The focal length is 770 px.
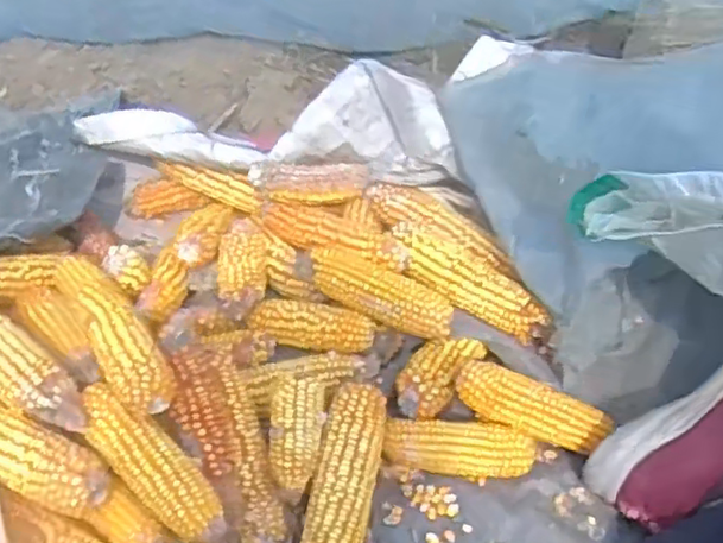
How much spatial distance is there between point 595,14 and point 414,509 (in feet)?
2.462

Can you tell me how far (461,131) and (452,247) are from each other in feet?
0.367

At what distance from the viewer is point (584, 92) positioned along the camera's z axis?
713mm

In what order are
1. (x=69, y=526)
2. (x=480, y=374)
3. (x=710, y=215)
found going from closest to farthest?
1. (x=710, y=215)
2. (x=69, y=526)
3. (x=480, y=374)

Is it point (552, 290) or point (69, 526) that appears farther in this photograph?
point (552, 290)

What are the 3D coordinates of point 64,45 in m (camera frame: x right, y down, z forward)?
(-0.398, -0.302, 1.056)

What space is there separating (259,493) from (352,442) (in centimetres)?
8.7

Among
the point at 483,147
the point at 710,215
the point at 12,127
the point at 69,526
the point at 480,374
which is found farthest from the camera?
the point at 12,127

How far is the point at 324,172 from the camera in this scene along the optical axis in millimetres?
819

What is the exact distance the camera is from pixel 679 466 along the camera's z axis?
2.078ft

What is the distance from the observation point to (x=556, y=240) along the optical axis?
687mm

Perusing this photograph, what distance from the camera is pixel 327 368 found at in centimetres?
71.9

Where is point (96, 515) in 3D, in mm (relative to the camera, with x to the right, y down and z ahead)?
(-197, 181, 575)

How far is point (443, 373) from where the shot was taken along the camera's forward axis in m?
0.700

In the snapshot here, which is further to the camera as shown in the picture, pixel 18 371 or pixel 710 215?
pixel 18 371

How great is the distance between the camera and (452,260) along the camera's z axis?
2.433 feet

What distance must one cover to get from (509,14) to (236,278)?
60.2 centimetres

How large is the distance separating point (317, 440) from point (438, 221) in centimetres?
26.8

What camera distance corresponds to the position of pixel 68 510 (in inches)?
21.76

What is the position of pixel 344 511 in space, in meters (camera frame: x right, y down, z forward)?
(-0.013, 0.193, 0.618)

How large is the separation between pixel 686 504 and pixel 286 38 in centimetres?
77.8

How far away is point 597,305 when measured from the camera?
0.717 metres

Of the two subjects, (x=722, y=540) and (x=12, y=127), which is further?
(x=12, y=127)
